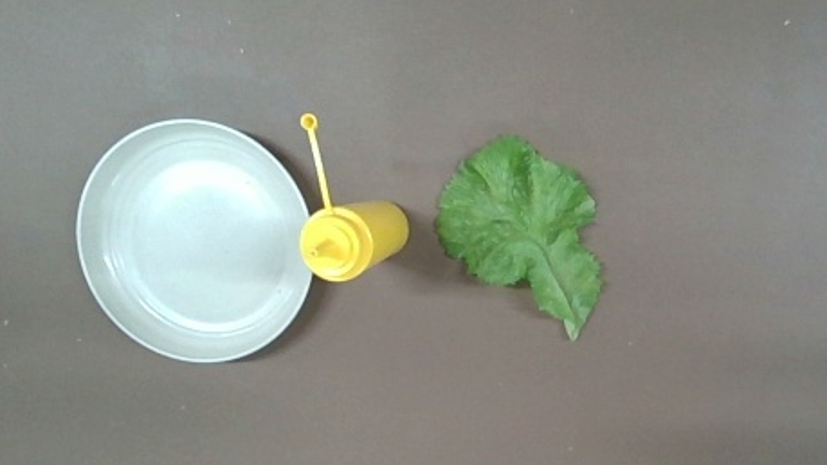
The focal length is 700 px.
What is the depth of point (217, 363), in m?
0.609
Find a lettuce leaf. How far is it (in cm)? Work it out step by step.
Position in the image: (518, 208)
Opposite edges: (453, 178), (601, 274)
Size in pixels = √((601 − 453)² + (274 − 178)²) = 176 px
Physical size ≈ 14.3 cm
Distance from the camera = focal length × physical size / size in pixels = 700 × 14.3 / 176 = 56.9 cm
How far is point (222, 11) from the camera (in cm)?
55.8
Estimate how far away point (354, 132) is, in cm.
57.0
